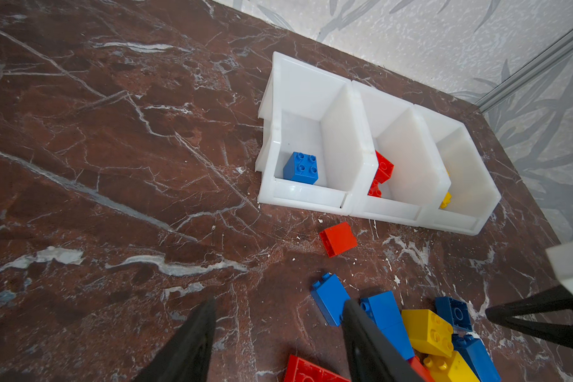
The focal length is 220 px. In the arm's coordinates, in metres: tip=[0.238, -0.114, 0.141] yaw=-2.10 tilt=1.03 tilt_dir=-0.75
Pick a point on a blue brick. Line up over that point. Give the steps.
Blue brick: pixel (329, 293)
Where the gripper would land: (226, 318)
Gap right in the image ≈ 0.104 m
Gap up in the image ≈ 0.022 m
Image right, in the arm's axes = (cos(yaw), sin(yaw)) = (cos(-2.10), sin(-2.10)) = (-0.505, -0.863)
Image up, in the arm's axes = (-sin(yaw), cos(yaw)) = (0.863, -0.505)
Move = gap right * image right + gap up * image up = 0.104 * (-0.505, -0.863) + 0.022 * (0.863, -0.505) = (-0.034, -0.101) m
Goal = tip + move = (0.238, -0.114) + (-0.034, -0.101) = (0.204, -0.215) m
Length of the move = sqrt((-0.034)^2 + (-0.101)^2) = 0.107 m
Lined up already (within 0.02 m)? 0.107 >= 0.02, so no
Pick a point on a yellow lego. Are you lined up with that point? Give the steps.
Yellow lego: pixel (429, 329)
Where the gripper would land: (226, 318)
Gap right in the image ≈ 0.209 m
Gap up in the image ≈ -0.011 m
Image right, in the arm's axes = (cos(yaw), sin(yaw)) = (cos(-2.10), sin(-2.10)) = (-0.505, -0.863)
Image up, in the arm's axes = (-sin(yaw), cos(yaw)) = (0.863, -0.505)
Move = gap right * image right + gap up * image up = 0.209 * (-0.505, -0.863) + (-0.011) * (0.863, -0.505) = (-0.115, -0.175) m
Goal = tip + move = (0.238, -0.114) + (-0.115, -0.175) = (0.123, -0.289) m
Length of the move = sqrt((-0.115)^2 + (-0.175)^2) = 0.209 m
Lined up (within 0.02 m)? 0.209 >= 0.02, so no
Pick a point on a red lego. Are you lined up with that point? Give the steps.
Red lego: pixel (337, 237)
Where the gripper would land: (226, 318)
Gap right in the image ≈ 0.125 m
Gap up in the image ≈ 0.081 m
Image right, in the arm's axes = (cos(yaw), sin(yaw)) = (cos(-2.10), sin(-2.10)) = (-0.505, -0.863)
Image up, in the arm's axes = (-sin(yaw), cos(yaw)) = (0.863, -0.505)
Move = gap right * image right + gap up * image up = 0.125 * (-0.505, -0.863) + 0.081 * (0.863, -0.505) = (0.007, -0.149) m
Goal = tip + move = (0.238, -0.114) + (0.007, -0.149) = (0.245, -0.263) m
Length of the move = sqrt(0.007^2 + (-0.149)^2) = 0.149 m
Lined up (within 0.02 m)? 0.149 >= 0.02, so no
